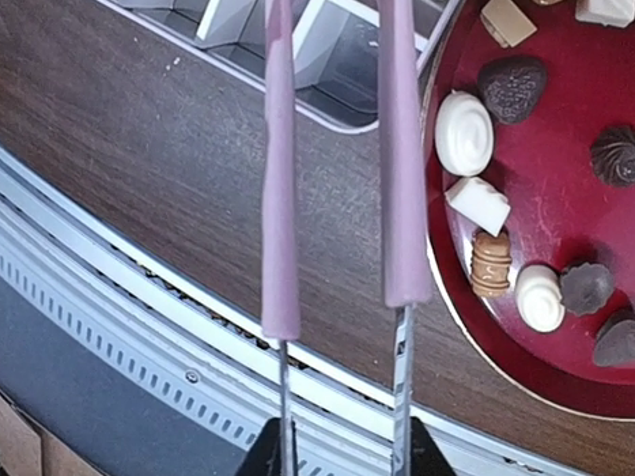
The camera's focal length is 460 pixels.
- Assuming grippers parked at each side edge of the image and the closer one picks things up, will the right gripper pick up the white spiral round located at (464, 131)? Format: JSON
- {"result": "yes"}
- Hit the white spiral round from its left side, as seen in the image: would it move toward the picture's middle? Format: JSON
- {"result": "no"}
